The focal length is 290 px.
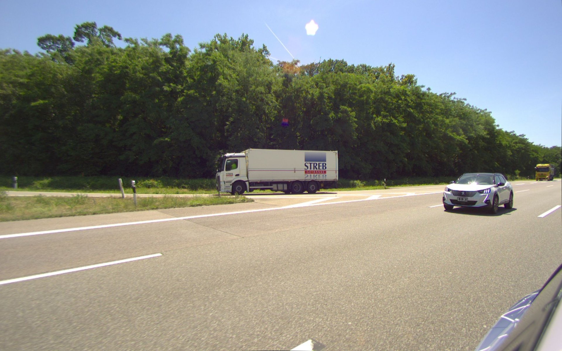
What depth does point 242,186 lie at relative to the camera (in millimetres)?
21096

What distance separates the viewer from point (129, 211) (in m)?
11.1

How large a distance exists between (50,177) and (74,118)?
7.07m

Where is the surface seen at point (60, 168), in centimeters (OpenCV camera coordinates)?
(-2359, -37, 3156)

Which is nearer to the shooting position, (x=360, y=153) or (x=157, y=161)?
(x=157, y=161)

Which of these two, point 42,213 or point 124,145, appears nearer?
point 42,213

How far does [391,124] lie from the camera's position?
139 ft

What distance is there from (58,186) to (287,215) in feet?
86.2

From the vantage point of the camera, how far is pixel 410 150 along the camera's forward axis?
51.4 metres

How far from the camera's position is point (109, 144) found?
1273 inches

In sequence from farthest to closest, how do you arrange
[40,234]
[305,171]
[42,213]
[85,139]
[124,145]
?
[124,145] → [85,139] → [305,171] → [42,213] → [40,234]

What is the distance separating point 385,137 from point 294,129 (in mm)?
13403

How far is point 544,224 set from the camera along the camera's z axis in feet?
27.6

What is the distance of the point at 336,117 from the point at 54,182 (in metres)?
30.0

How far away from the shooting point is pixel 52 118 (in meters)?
35.0

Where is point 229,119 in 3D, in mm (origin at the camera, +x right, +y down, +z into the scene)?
(-6318, -6654, 38150)

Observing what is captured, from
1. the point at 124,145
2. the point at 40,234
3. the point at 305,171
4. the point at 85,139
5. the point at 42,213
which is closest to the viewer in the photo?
the point at 40,234

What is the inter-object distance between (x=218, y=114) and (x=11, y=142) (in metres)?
22.0

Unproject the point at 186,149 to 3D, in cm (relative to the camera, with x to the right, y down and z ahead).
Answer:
(-1011, -247, 3237)

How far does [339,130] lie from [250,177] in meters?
17.8

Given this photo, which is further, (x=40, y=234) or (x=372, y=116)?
(x=372, y=116)

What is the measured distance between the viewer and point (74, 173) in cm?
3095

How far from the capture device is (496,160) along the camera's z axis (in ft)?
243
